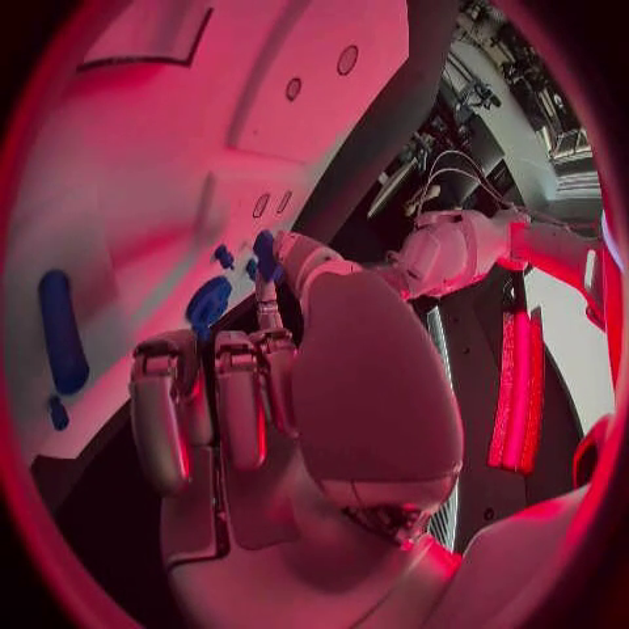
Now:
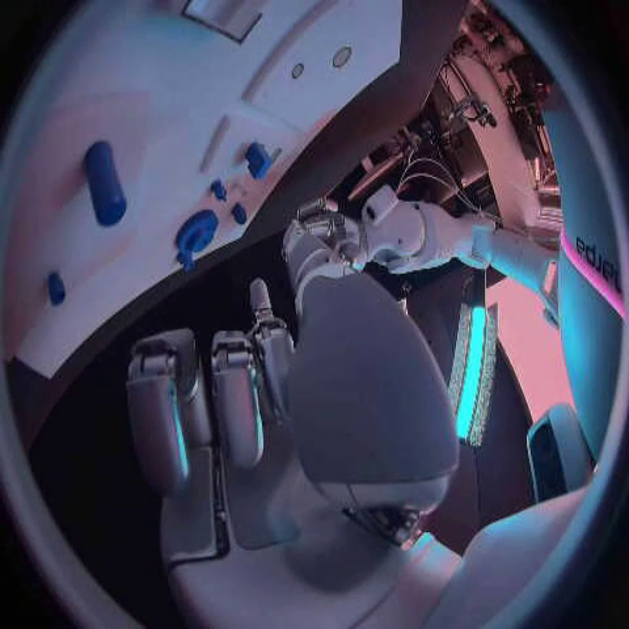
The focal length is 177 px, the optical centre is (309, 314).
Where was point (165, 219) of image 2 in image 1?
[168, 300]
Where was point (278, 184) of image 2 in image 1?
[294, 226]
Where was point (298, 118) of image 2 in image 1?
[304, 150]
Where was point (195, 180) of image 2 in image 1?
[193, 252]
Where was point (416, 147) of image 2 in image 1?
[428, 148]
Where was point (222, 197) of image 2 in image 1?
[229, 263]
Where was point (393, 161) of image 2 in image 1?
[409, 168]
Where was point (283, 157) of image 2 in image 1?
[295, 199]
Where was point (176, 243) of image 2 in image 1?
[187, 317]
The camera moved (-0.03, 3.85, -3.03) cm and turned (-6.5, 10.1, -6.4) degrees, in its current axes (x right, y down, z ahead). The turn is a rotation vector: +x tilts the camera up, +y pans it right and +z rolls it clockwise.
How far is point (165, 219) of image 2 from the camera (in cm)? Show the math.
Same point in image 1: (168, 300)
Lens distortion: too large to triangulate
Depth ≈ 13.4 cm
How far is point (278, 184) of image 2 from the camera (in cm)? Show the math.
Same point in image 1: (294, 226)
Lens distortion: too large to triangulate
Depth ≈ 28.3 cm
